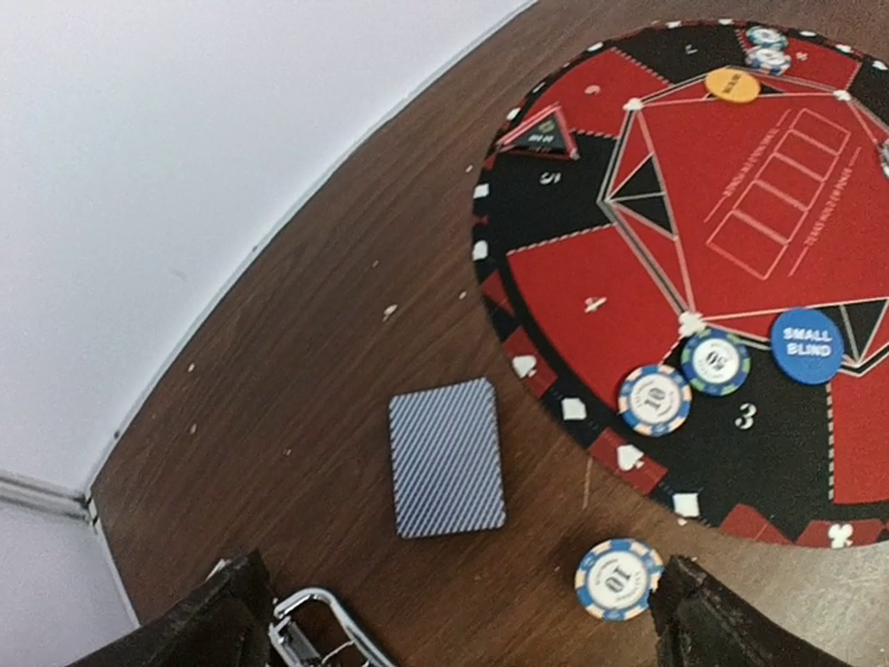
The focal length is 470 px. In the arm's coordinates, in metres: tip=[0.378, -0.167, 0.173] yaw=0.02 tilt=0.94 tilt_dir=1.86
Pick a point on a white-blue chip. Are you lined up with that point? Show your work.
White-blue chip: at (618, 570)
Spot straight below the gripper: (562, 574)
Gap right in the image ≈ 0.031 m
Gap up in the image ≈ 0.001 m
Image right, in the arm's axes = (cos(yaw), sin(yaw)) = (cos(0.02), sin(0.02)) = (1.000, 0.020)
Image up, in the arm's axes = (-sin(yaw), cos(yaw)) = (-0.020, 1.000)
Move = gap right · image right + gap up · image up = 0.031 · (1.000, 0.020) + 0.001 · (-0.020, 1.000) = (0.031, 0.002) m
Goal = tip + move = (0.378, -0.167) + (0.031, 0.002) = (0.409, -0.165) m
Length of the move = √(0.031² + 0.002²) = 0.031 m
Lined up (within 0.02 m)? 0.031 ≥ 0.02, so no
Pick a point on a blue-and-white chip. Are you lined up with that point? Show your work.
Blue-and-white chip: at (656, 392)
Spot straight below the gripper: (562, 574)
Gap right in the image ≈ 0.060 m
Gap up in the image ≈ 0.094 m
Image right, in the arm's axes = (cos(yaw), sin(yaw)) = (cos(0.02), sin(0.02)) = (1.000, 0.020)
Image up, in the arm's axes = (-sin(yaw), cos(yaw)) = (-0.020, 1.000)
Move = gap right · image right + gap up · image up = 0.060 · (1.000, 0.020) + 0.094 · (-0.020, 1.000) = (0.058, 0.095) m
Goal = tip + move = (0.378, -0.167) + (0.058, 0.095) = (0.436, -0.072) m
Length of the move = √(0.058² + 0.095²) = 0.111 m
Lined up (within 0.02 m)? 0.111 ≥ 0.02, so no
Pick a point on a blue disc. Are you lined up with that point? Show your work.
Blue disc: at (807, 339)
Spot straight below the gripper: (562, 574)
Gap right in the image ≈ 0.160 m
Gap up in the image ≈ 0.112 m
Image right, in the arm's axes = (cos(yaw), sin(yaw)) = (cos(0.02), sin(0.02)) = (1.000, 0.020)
Image up, in the arm's axes = (-sin(yaw), cos(yaw)) = (-0.020, 1.000)
Move = gap right · image right + gap up · image up = 0.160 · (1.000, 0.020) + 0.112 · (-0.020, 1.000) = (0.158, 0.115) m
Goal = tip + move = (0.378, -0.167) + (0.158, 0.115) = (0.536, -0.052) m
Length of the move = √(0.158² + 0.115²) = 0.195 m
Lined up (within 0.02 m)? 0.195 ≥ 0.02, so no
